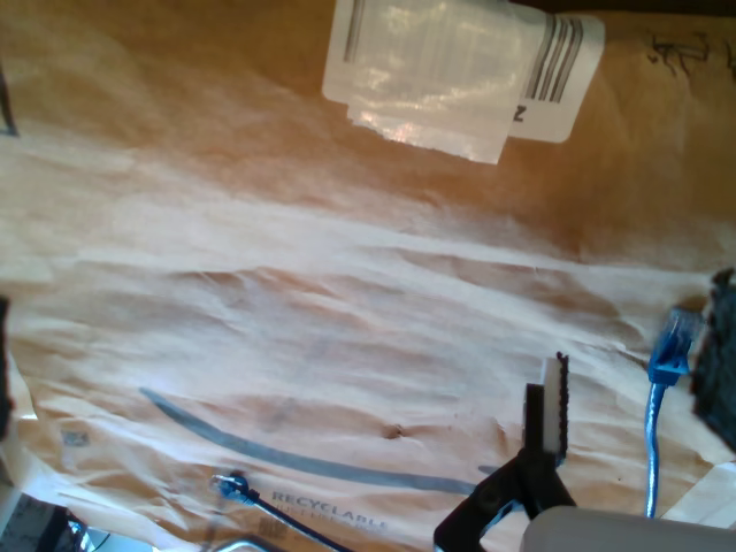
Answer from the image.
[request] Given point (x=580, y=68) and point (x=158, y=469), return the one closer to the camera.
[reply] point (x=580, y=68)
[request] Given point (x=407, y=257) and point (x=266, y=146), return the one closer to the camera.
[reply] point (x=266, y=146)
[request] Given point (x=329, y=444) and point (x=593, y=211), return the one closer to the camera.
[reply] point (x=593, y=211)
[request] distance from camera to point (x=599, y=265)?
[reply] about 24.6 centimetres
